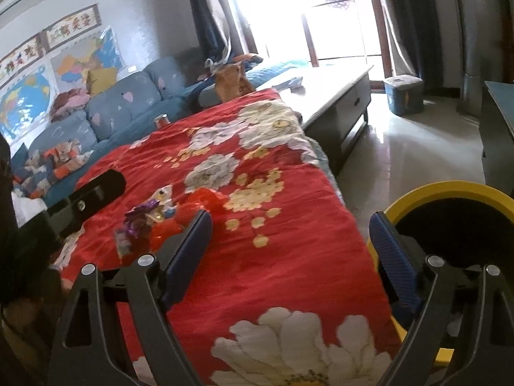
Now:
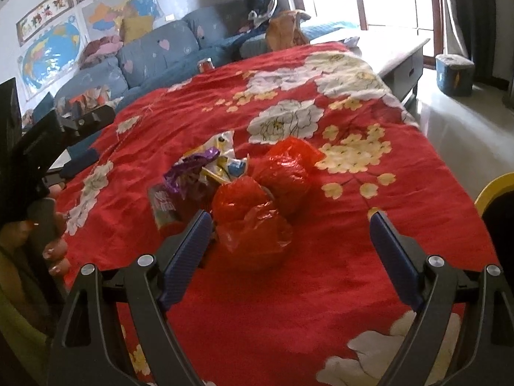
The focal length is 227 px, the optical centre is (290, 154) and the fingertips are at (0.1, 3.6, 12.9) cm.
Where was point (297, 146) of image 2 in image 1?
[206, 194]
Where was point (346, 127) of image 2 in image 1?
[253, 173]
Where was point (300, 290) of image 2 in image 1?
[205, 294]
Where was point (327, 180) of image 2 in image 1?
[230, 217]
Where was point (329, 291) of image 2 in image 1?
[223, 294]
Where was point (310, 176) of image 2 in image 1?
[215, 215]
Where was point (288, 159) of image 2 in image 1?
[197, 204]
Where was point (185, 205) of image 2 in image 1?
[137, 241]
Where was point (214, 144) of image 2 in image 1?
[156, 196]
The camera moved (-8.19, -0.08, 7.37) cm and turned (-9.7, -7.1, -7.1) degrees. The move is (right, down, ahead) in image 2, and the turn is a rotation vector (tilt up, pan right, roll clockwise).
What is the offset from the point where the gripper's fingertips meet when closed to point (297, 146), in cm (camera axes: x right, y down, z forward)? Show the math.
Match in image 1: (206, 194)
Lens distortion: too large to triangulate
Depth ≈ 21.1 cm
Right of the camera = (x - centre x) * depth / focal length = (297 - 290) * 21.1 / 227 = 0.7 cm
Down from the camera = (y - centre y) * depth / focal length = (146 - 154) * 21.1 / 227 = -0.7 cm
From the fingertips = (right, down, depth) - fingertips = (0.7, -0.7, 21.1) - (0.1, 3.6, 12.9) = (0.6, -4.3, 8.2) cm
Between the fingers? no
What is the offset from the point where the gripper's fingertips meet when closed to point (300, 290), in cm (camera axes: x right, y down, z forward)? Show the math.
Match in image 1: (205, 294)
Lens distortion: too large to triangulate
Depth ≈ 13.8 cm
Right of the camera ≈ 0.6 cm
Down from the camera ≈ 9.5 cm
From the fingertips = (right, down, depth) - fingertips = (0.6, 9.5, 13.8) - (0.1, 3.6, 12.9) = (0.5, 5.9, 0.9) cm
Between the fingers? no
